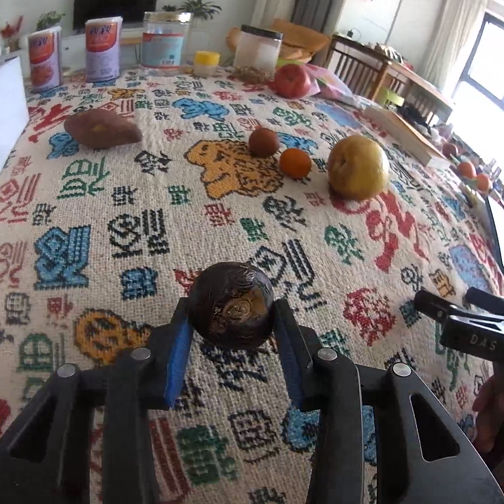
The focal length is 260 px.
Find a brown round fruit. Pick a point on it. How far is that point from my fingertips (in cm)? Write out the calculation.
Where the fingertips would meet: pixel (230, 306), depth ≈ 13.1 cm
Brown round fruit: pixel (231, 297), depth ≈ 10.0 cm
Ahead = object depth − fingertip depth = 10.0 − 13.1 = -3.1 cm
Right of the fingertips ≈ 0.0 cm
Down from the fingertips ≈ -1.2 cm
Straight-line distance = √(ahead² + right² + down²) = √((-3.1)² + 0.0² + (-1.2)²) = 3.3 cm
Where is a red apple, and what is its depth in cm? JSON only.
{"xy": [291, 79], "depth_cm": 36.8}
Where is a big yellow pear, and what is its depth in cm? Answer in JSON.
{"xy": [358, 164], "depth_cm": 19.5}
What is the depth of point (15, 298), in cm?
11.4
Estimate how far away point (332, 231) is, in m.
0.201
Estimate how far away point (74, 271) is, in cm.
13.7
